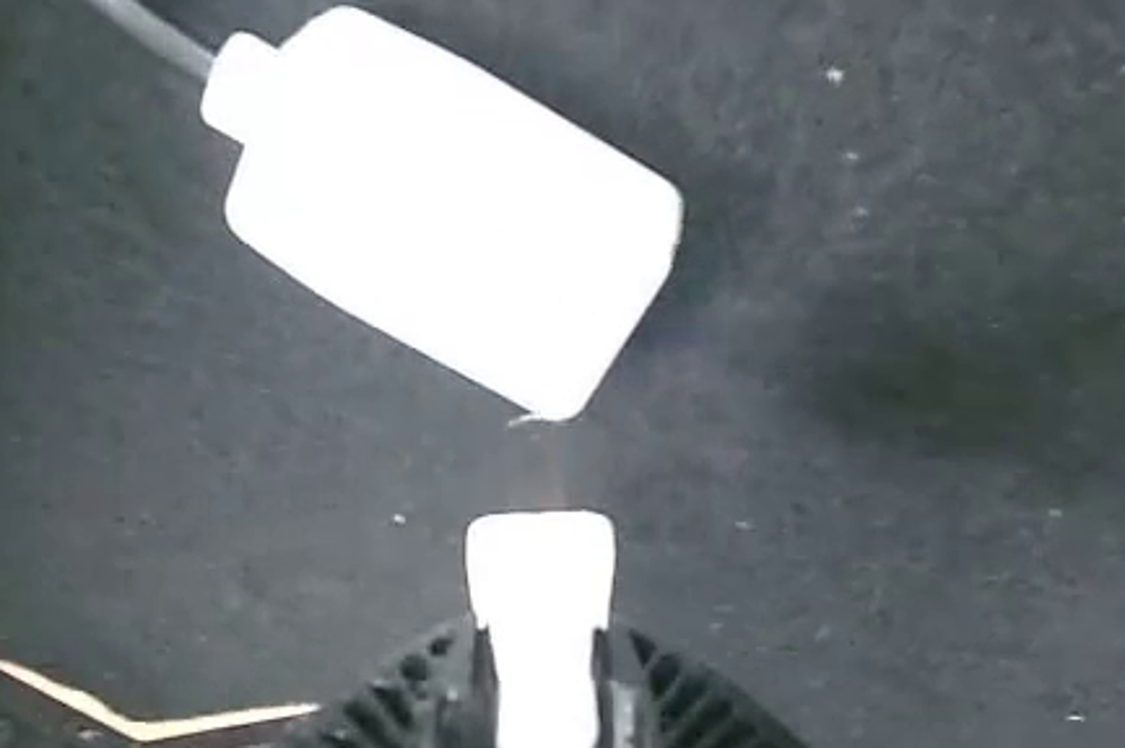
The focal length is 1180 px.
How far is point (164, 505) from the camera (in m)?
0.20
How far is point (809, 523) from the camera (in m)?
0.18
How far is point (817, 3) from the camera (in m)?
0.13
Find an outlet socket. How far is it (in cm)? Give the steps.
Location: (448, 242)
Opposite edges: (237, 235), (369, 15)
Size in pixels = √((369 − 237)² + (235 − 15)²) = 257 px
Actual size ≈ 3.0 cm
Distance from the camera = focal length × actual size ÷ size in pixels = 1180 × 3.0 ÷ 257 = 13.8 cm
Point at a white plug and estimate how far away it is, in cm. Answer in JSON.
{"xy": [541, 577], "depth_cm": 12.2}
